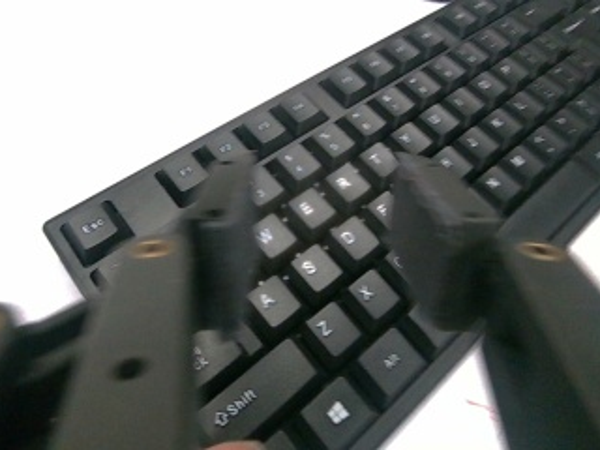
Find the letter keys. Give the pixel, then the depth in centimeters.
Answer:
[312,210], 15.2 centimeters

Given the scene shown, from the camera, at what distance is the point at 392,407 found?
0.125 m

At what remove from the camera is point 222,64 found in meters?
0.210

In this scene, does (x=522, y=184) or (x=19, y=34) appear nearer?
(x=522, y=184)

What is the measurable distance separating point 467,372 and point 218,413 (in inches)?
3.55

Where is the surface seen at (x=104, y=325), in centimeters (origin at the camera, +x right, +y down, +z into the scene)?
(-3.0, 1.5, 6.1)

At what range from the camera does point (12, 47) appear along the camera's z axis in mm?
200

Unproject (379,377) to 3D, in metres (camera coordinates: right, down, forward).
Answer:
(0.025, 0.048, 0.127)

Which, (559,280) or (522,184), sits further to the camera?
(522,184)

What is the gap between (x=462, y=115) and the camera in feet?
0.606

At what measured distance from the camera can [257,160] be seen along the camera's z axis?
166 mm

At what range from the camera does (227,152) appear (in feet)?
0.523

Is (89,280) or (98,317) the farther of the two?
(89,280)

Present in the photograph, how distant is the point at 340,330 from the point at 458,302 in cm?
5.5

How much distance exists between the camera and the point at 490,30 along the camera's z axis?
8.39 inches

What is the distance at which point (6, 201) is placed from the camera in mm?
159

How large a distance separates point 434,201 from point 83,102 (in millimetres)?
172

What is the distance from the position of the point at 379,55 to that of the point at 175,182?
0.385 feet
